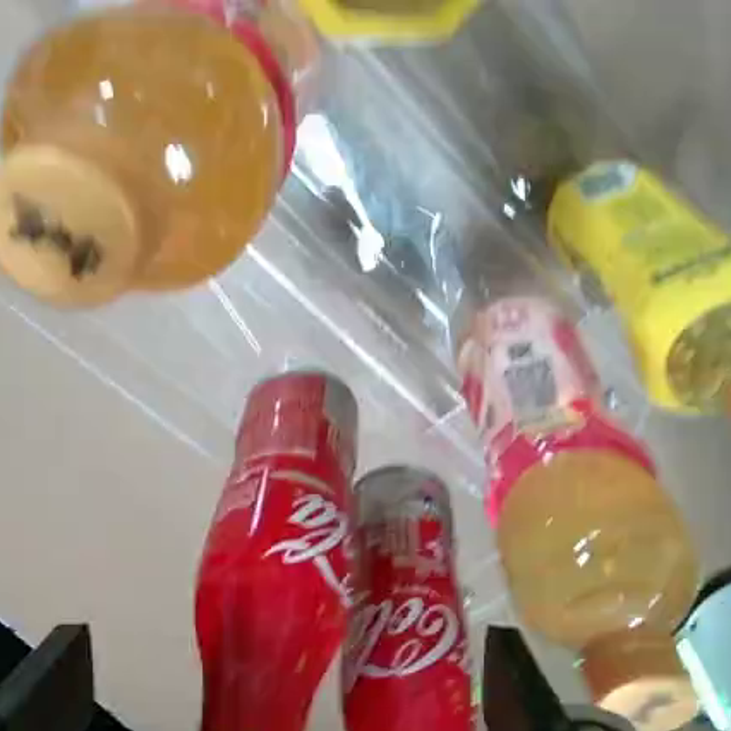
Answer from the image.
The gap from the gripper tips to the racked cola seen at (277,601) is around 4.3 centimetres.
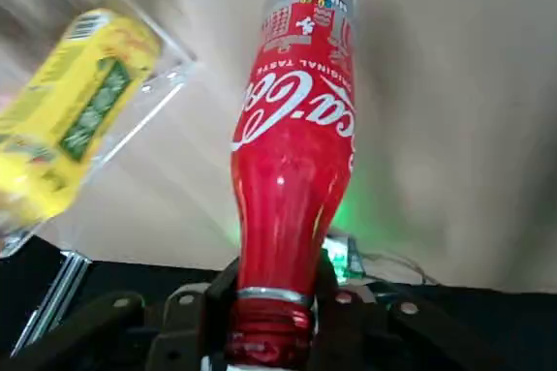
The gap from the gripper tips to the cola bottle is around 5.3 centimetres.
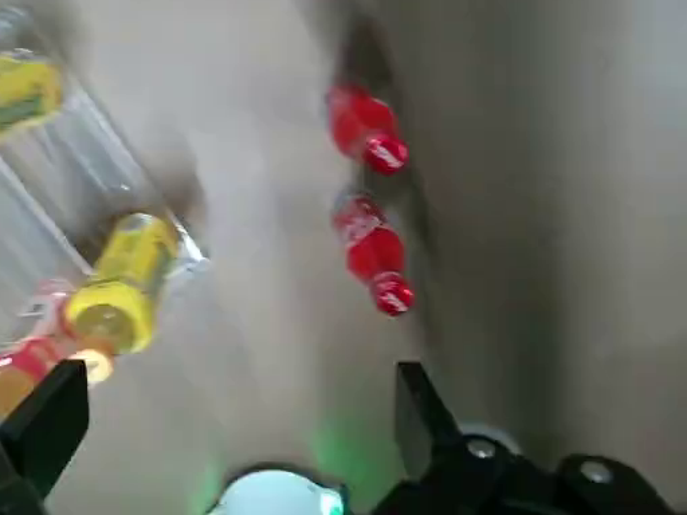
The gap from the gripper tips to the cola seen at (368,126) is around 24.7 centimetres.
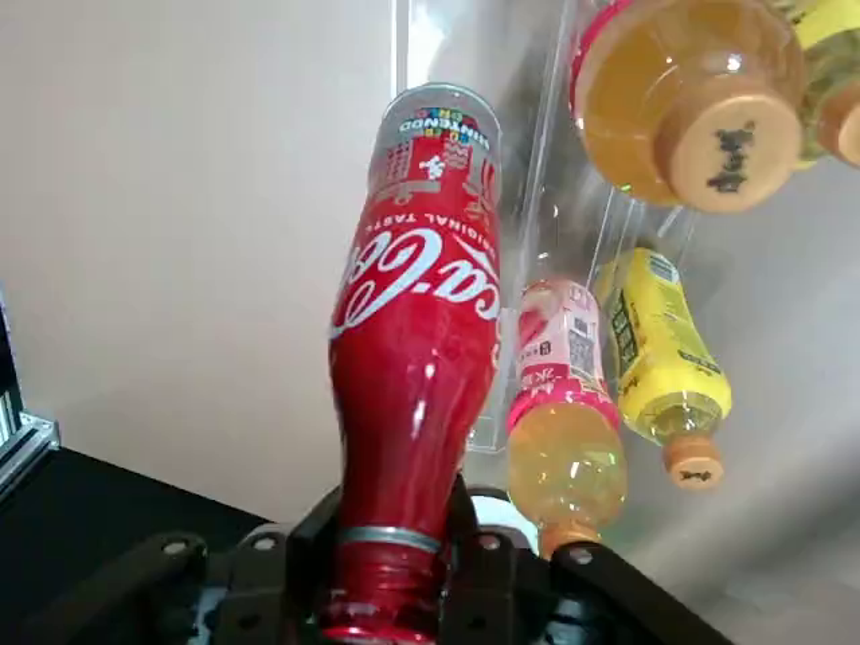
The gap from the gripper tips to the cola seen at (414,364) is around 4.8 centimetres.
